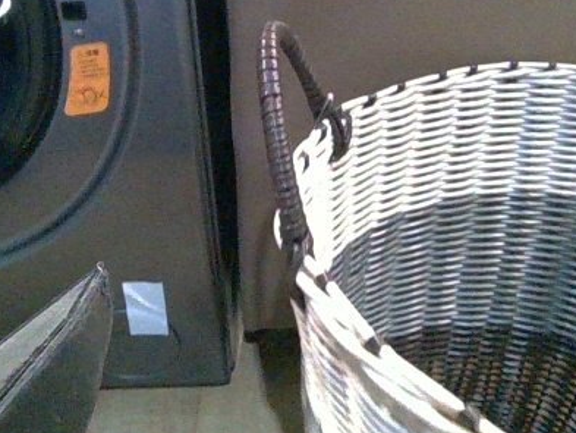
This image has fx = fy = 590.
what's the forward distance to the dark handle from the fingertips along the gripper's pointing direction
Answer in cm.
Still 19.6 cm.

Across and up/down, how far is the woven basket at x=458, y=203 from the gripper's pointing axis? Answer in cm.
Move the gripper 12.9 cm right and 20.9 cm down.

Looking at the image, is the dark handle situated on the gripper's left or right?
Left, as far as I can tell.

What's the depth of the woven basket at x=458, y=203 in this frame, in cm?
The camera is 48.2 cm from the woven basket.

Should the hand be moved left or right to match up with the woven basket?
Should be right.

